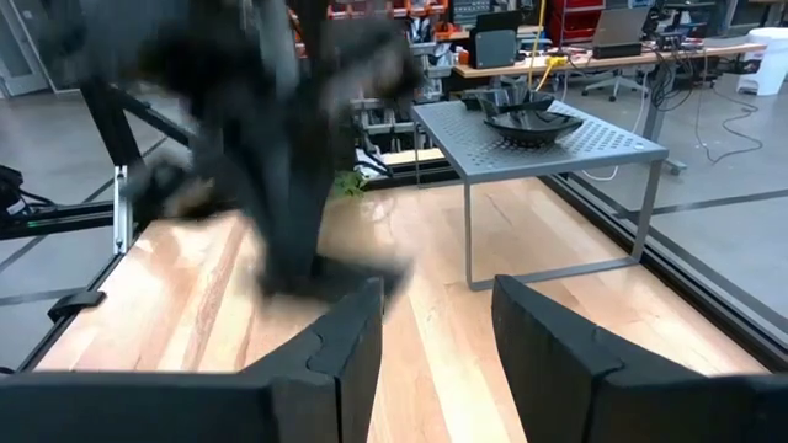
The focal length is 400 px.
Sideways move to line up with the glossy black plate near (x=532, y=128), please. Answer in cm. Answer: Should be 14.3 cm right.
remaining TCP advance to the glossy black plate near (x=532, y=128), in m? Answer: Looks like 0.364 m.
